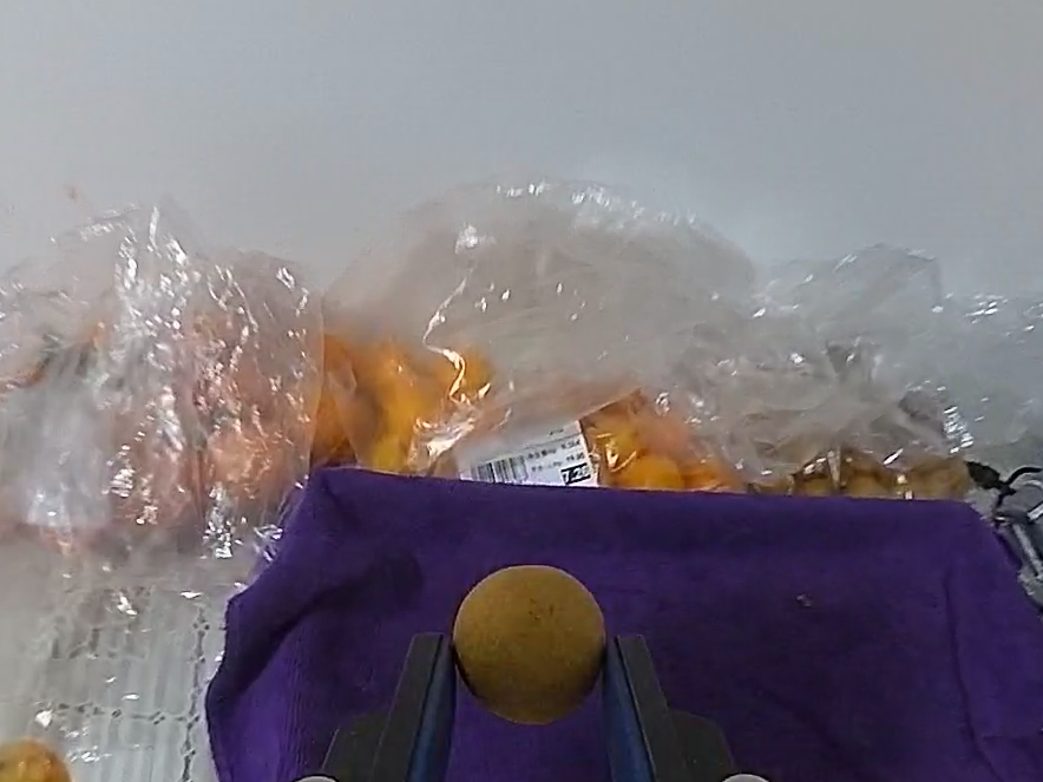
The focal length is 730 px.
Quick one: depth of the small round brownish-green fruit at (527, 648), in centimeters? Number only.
11.2

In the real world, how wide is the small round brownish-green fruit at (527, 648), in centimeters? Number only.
2.5

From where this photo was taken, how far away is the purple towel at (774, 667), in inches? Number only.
11.1

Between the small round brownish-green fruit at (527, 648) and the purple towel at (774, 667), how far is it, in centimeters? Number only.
20.6

